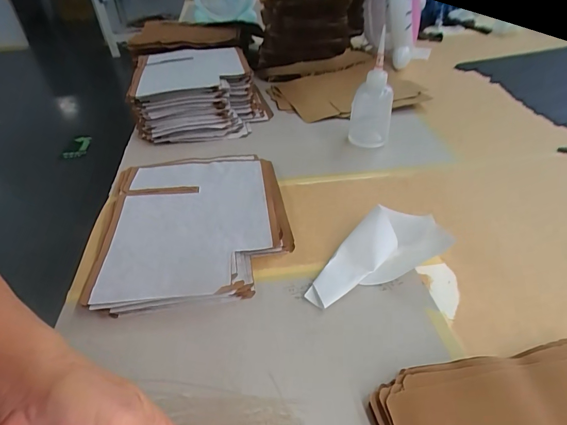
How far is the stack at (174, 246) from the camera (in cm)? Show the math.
Edges: (87, 277), (294, 248)
Actual span ≈ 26.1 cm
Apparent span = sqrt((294 - 87)^2 + (277 - 248)^2) = 209 px
Focal length ≈ 350 px
Depth = focal length * actual span / apparent span = 350 * 26.1 / 209 = 43.7 cm
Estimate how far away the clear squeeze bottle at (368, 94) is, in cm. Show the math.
Edges: (384, 24), (369, 148)
Actual span ≈ 20.6 cm
Apparent span = sqrt((384 - 369)^2 + (148 - 24)^2) = 125 px
Depth = focal length * actual span / apparent span = 350 * 20.6 / 125 = 57.7 cm
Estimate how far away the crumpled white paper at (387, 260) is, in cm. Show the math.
Edges: (304, 296), (435, 222)
Actual span ≈ 16.9 cm
Apparent span = sqrt((435 - 304)^2 + (296 - 222)^2) = 150 px
Depth = focal length * actual span / apparent span = 350 * 16.9 / 150 = 39.4 cm
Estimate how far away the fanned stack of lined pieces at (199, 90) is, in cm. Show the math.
Edges: (128, 101), (257, 90)
Actual span ≈ 25.1 cm
Apparent span = sqrt((257 - 128)^2 + (101 - 90)^2) = 129 px
Depth = focal length * actual span / apparent span = 350 * 25.1 / 129 = 68.1 cm
